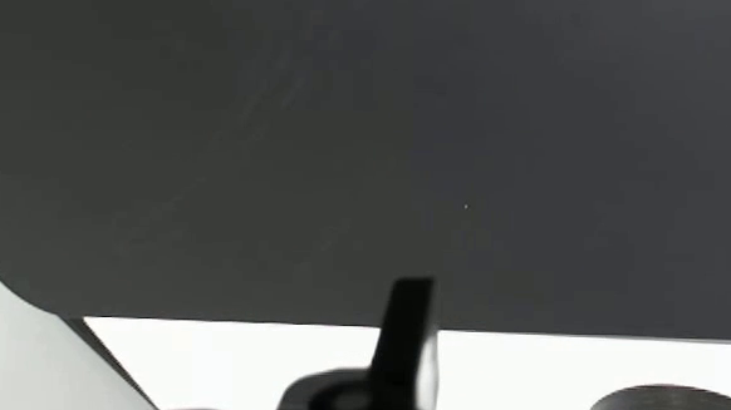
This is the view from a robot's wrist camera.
Does the spot at (688, 164) lie farther from the camera than the spot at (362, 242)? Return JSON. Answer: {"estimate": false}
Give me the range from the camera to the spot at (117, 40). I need it in cm. Return JSON. Answer: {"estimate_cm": 66.1}
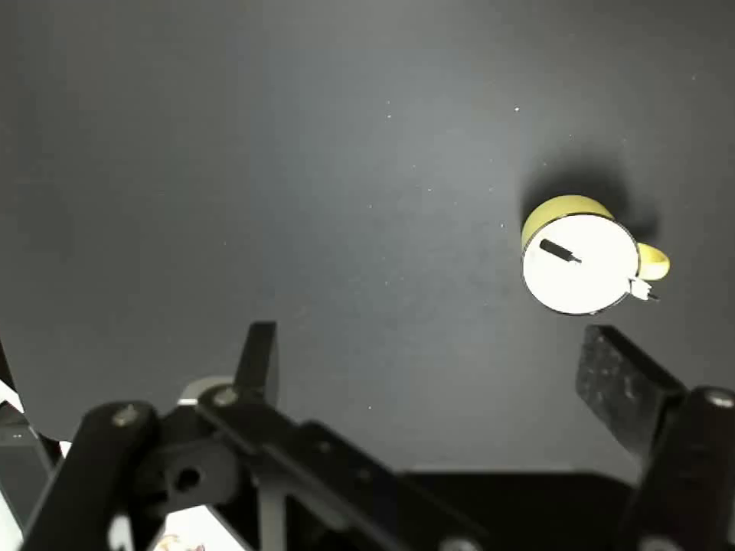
Does the large matte black tabletop at (217, 190) lie farther from the camera than the slim white-and-black pen at (640, 289)? Return JSON. Answer: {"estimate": true}
Give me the range from the camera to the spot at (678, 119). I need it in cm. Return JSON. Answer: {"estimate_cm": 52.5}
